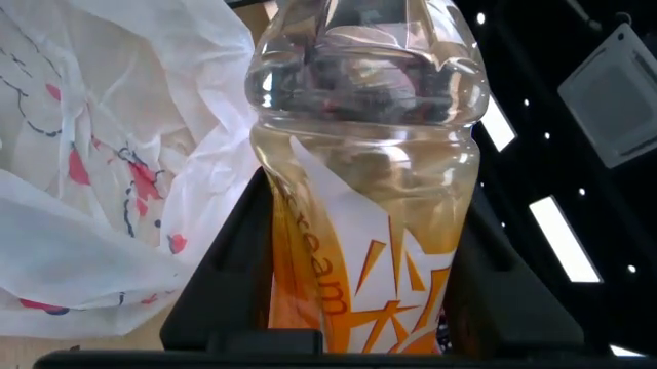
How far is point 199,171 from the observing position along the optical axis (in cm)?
32.6

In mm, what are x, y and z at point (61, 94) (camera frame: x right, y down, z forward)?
(-182, -64, 233)

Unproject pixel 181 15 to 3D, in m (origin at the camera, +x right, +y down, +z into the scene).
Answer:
(-0.125, -0.151, 0.295)

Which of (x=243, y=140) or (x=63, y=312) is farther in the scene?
(x=243, y=140)

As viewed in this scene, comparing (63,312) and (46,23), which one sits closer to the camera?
(63,312)

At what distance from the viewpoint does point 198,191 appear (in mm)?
319

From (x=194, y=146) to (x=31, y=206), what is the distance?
8.29 inches

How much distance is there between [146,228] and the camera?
267mm

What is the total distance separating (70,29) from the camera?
0.844 feet

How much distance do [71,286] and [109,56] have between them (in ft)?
0.741

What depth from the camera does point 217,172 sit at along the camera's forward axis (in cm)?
33.4

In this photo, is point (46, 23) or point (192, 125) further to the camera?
point (192, 125)

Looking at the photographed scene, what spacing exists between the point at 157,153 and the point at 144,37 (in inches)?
4.21

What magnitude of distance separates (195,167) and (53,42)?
13.9 centimetres

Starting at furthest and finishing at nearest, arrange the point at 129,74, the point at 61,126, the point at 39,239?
1. the point at 129,74
2. the point at 61,126
3. the point at 39,239

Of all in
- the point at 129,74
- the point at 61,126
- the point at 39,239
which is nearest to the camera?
the point at 39,239

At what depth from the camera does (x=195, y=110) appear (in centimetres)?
34.8

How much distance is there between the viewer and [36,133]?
0.198 metres

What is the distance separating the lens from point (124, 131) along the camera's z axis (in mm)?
293

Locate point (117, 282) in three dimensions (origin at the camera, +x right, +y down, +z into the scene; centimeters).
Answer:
(-10.6, 5.0, 17.4)

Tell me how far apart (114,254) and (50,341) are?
0.146 ft

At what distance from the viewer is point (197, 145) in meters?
0.341

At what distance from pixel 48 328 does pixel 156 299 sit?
0.060m
